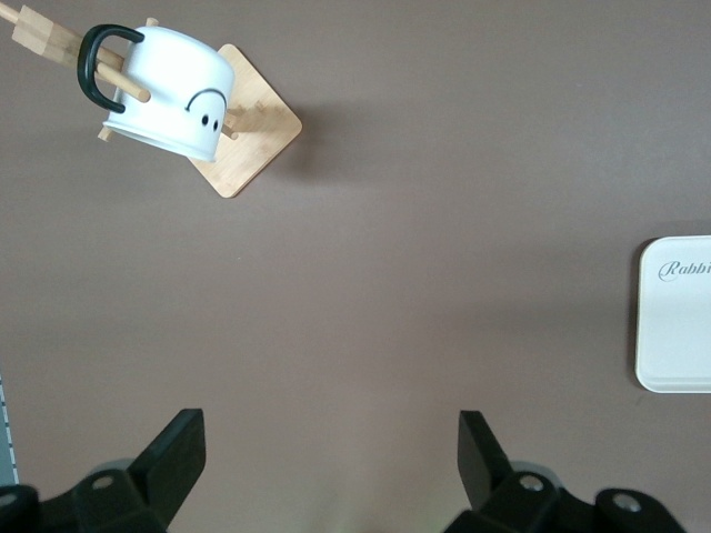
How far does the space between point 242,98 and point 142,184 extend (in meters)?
0.209

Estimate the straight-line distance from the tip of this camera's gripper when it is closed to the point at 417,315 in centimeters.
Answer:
48.5

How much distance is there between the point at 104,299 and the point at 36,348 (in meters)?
0.162

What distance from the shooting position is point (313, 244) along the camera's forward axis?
64.3 cm

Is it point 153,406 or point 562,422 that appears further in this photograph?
point 153,406

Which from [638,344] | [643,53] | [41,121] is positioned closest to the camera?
[643,53]

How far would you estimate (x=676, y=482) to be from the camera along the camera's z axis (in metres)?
0.629

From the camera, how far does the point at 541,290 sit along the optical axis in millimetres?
613

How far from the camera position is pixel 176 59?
13.39 inches

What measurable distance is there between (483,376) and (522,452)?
134mm

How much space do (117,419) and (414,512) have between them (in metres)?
0.520

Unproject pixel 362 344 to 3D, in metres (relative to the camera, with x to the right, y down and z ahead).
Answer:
(0.006, 0.112, 0.656)

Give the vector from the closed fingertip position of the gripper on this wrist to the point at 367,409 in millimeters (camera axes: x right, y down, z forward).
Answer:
(23, 153, 506)

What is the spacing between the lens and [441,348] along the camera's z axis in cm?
64.2

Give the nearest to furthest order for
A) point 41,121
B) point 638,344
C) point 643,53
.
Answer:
1. point 643,53
2. point 638,344
3. point 41,121

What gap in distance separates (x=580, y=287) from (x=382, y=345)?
0.296 metres

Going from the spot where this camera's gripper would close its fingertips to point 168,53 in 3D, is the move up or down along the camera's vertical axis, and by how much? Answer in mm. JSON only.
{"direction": "up", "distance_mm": 235}

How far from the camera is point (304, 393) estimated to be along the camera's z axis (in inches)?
26.73

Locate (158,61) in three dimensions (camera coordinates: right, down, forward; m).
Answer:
(-0.159, -0.166, 0.337)

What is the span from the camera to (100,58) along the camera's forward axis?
333mm

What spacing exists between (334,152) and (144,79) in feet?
1.032

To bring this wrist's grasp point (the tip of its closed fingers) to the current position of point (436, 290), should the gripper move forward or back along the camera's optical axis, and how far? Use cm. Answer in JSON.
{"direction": "forward", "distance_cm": 46.7}

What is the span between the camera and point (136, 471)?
0.376 ft

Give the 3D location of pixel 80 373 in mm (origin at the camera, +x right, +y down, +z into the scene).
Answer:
(-471, 174, 722)

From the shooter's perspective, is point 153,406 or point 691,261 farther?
point 153,406

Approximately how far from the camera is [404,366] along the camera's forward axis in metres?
0.653

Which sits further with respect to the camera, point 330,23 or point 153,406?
point 153,406
